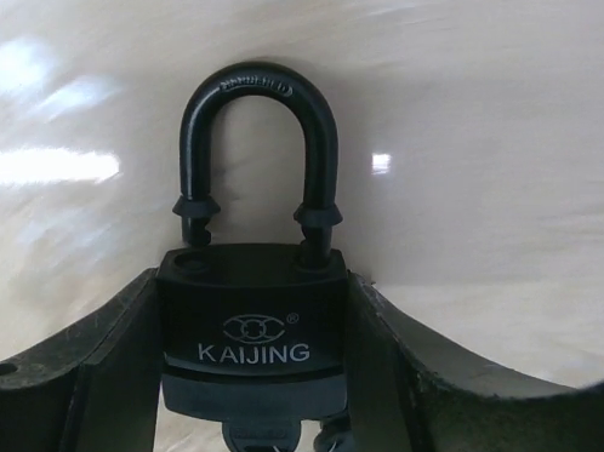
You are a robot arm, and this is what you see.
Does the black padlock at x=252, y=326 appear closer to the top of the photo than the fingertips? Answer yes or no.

No

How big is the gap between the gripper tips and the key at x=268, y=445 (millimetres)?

53

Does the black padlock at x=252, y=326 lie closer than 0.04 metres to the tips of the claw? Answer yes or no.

Yes

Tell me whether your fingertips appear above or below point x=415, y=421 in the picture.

Above

